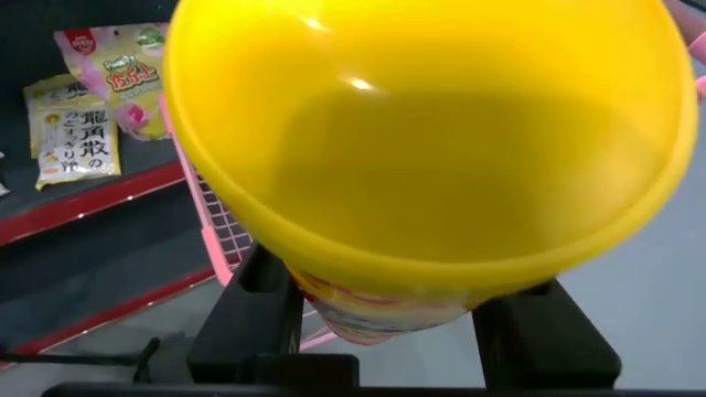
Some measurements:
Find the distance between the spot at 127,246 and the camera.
Roughly 99.6 cm.

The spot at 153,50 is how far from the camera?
Its depth is about 59.2 cm.

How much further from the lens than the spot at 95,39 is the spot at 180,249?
43.1 cm farther.

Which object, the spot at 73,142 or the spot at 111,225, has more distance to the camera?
The spot at 111,225.

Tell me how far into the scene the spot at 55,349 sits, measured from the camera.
Around 90.9 cm.

